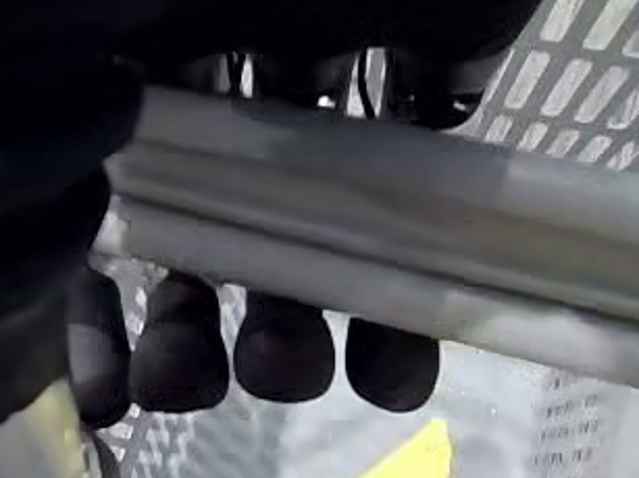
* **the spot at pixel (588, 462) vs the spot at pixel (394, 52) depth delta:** 0.197 metres
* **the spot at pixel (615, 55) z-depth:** 0.283 metres
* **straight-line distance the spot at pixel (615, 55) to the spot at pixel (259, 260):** 0.229 metres
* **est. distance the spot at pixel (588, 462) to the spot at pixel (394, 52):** 0.256 metres
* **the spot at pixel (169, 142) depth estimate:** 0.088 metres
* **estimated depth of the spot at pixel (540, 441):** 0.351 metres
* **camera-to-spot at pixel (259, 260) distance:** 0.099 metres
